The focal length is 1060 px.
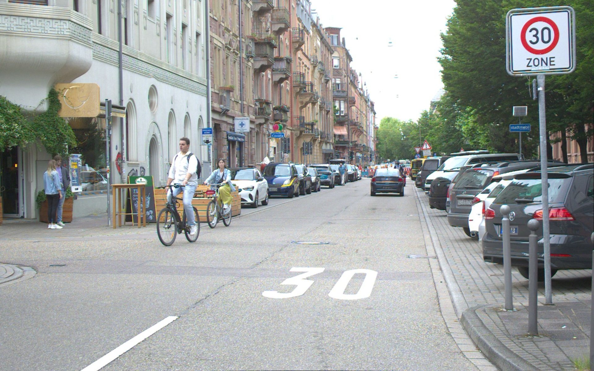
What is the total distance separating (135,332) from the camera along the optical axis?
979 centimetres

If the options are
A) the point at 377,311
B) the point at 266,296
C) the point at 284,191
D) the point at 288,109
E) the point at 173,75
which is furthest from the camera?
the point at 288,109

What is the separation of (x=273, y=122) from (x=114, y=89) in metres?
34.2

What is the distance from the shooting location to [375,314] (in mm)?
11028

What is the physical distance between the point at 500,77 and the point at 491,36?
12.3 ft

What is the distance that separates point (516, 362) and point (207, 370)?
231cm

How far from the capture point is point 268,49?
6431 cm

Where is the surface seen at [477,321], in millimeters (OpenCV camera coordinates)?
(1709, 1299, 9932)

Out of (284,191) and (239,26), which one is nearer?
(284,191)

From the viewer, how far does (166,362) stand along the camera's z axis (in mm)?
8265

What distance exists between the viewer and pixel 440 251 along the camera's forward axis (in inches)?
778

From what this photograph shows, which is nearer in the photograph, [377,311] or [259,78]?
[377,311]

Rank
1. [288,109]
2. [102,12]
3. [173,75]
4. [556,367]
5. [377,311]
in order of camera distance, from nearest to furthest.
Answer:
[556,367], [377,311], [102,12], [173,75], [288,109]

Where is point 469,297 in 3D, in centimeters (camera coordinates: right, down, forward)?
(205, 135, 1250)

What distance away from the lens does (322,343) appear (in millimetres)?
9196

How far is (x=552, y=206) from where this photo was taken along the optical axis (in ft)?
39.5

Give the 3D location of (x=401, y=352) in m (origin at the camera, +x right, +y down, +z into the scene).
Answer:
(0.87, 1.40, 8.72)

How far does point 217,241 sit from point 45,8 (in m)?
8.94

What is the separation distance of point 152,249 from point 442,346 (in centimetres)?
1073

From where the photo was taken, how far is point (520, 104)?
152ft

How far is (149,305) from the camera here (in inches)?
460

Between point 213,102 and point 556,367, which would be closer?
point 556,367

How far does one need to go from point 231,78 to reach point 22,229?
2816 centimetres
